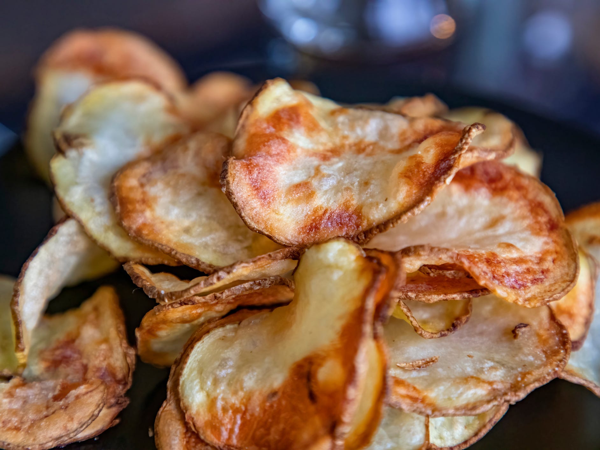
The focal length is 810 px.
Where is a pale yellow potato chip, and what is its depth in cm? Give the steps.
Position in the image: (339, 165)
Edges: (224, 170), (509, 151)
Apparent span = sqrt((509 - 224)**2 + (170 - 151)**2) = 286 px
Physical span ~ 5.6 cm
Distance from the camera = focal length * physical span / apparent span = 810 * 5.6 / 286 = 15.9 cm
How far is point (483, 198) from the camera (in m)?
0.168
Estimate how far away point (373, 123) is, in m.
0.169
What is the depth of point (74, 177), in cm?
17.9
